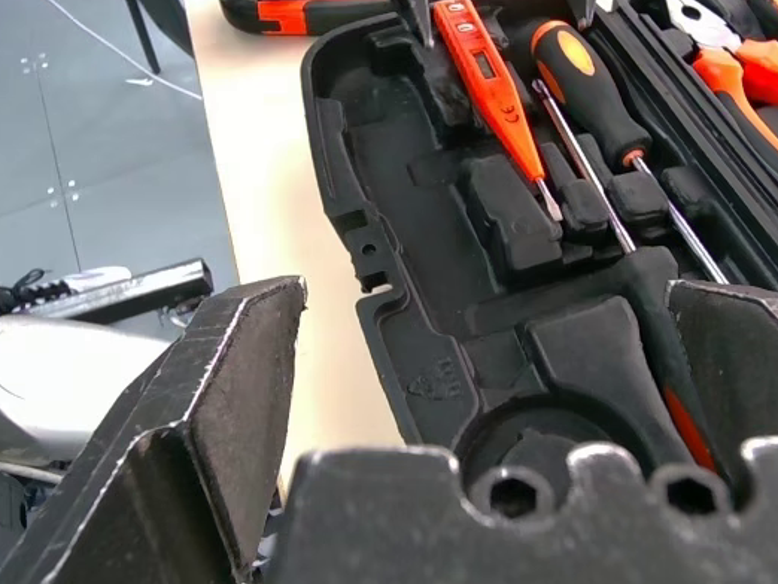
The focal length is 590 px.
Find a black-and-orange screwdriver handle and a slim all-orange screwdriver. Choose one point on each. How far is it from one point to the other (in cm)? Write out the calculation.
Black-and-orange screwdriver handle: at (576, 73), depth ~ 24.8 cm
Slim all-orange screwdriver: at (482, 69), depth ~ 24.0 cm
Gap in the image plane ~ 4.0 cm
Depth gap = 24.8 - 24.0 = 0.8 cm
Total distance = sqrt(gap in the image plane**2 + depth gap**2) = sqrt(4.0**2 + 0.8**2) = 4.1 cm
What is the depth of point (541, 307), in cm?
20.8
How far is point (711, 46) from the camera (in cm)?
26.1
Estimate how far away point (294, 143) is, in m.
0.261
